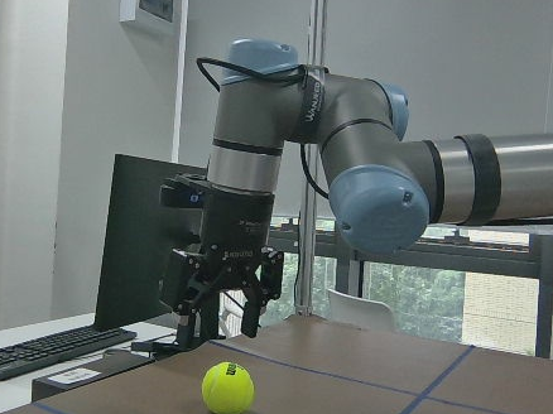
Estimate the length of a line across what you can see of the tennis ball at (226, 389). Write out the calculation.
Physical size: about 6.5 cm
Edges: (202, 389), (253, 389)
Size in pixels = 253 - 202 = 51 px
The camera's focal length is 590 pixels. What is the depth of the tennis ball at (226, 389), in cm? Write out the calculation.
Distance from the camera = focal length * physical size / size in pixels = 590 * 6.5 / 51 = 75.2 cm
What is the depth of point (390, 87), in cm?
60.8
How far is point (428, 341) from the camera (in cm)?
122.7
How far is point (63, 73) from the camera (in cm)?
236.4
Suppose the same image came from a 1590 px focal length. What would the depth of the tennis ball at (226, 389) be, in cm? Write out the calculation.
Distance from the camera = focal length * physical size / size in pixels = 1590 * 6.5 / 51 = 202.6 cm
